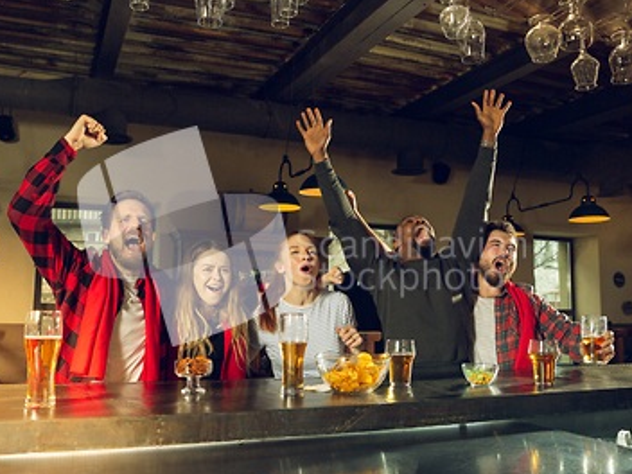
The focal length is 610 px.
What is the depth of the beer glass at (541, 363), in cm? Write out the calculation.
Edge pixels: (543, 339), (543, 387)
Physical size ≈ 13.2 cm
Size in pixels = 387 − 339 = 48 px
Depth = focal length × physical size ÷ size in pixels = 610 × 13.2 ÷ 48 = 167.8 cm
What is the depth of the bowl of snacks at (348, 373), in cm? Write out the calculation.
Edge pixels: (318, 372), (388, 371)
Physical size ≈ 17.1 cm
Size in pixels = √((388 − 318)² + (372 − 371)²) = 70 px
Depth = focal length × physical size ÷ size in pixels = 610 × 17.1 ÷ 70 = 149.0 cm
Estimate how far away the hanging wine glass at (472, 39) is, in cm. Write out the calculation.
Edge pixels: (470, 13), (470, 65)
Physical size ≈ 16.1 cm
Size in pixels = 65 − 13 = 52 px
Depth = focal length × physical size ÷ size in pixels = 610 × 16.1 ÷ 52 = 188.9 cm
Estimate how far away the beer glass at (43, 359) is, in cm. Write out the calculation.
Edge pixels: (42, 311), (42, 407)
Physical size ≈ 19.7 cm
Size in pixels = 407 − 311 = 96 px
Depth = focal length × physical size ÷ size in pixels = 610 × 19.7 ÷ 96 = 125.2 cm
